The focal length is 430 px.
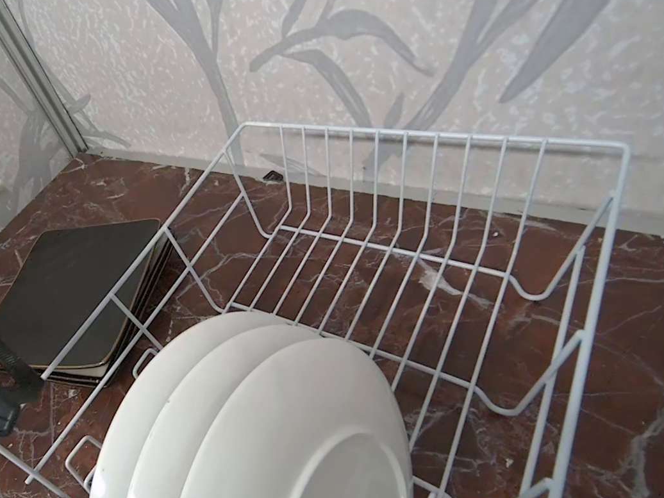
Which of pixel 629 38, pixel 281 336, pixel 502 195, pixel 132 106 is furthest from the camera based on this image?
pixel 132 106

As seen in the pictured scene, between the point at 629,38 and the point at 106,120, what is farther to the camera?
the point at 106,120

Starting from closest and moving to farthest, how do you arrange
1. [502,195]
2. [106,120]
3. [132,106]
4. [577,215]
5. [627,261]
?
[627,261] → [577,215] → [502,195] → [132,106] → [106,120]

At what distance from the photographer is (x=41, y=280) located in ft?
1.557

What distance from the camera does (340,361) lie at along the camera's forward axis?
0.241m

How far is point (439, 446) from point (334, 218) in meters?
0.267

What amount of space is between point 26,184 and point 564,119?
32.27 inches

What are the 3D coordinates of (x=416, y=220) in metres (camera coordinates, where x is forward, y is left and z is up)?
(0.522, -0.084, 0.027)

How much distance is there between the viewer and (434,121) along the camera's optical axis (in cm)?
52.3

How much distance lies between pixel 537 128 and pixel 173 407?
17.32 inches

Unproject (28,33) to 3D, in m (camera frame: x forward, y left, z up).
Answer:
(0.650, 0.506, 0.345)

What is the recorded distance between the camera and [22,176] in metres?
0.711

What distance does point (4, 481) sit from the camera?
1.147ft

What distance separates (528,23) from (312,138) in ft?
0.813

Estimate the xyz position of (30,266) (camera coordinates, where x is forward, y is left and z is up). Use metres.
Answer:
(0.494, 0.396, -0.019)

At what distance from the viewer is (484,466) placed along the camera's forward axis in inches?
13.59

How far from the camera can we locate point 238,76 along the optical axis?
572mm

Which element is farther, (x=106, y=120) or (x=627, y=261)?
(x=106, y=120)

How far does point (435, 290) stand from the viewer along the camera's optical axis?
0.455m

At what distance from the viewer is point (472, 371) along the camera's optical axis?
396 millimetres

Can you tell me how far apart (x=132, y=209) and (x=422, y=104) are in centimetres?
41.2

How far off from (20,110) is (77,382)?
0.563 meters

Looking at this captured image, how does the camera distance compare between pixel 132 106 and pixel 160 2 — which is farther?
pixel 132 106
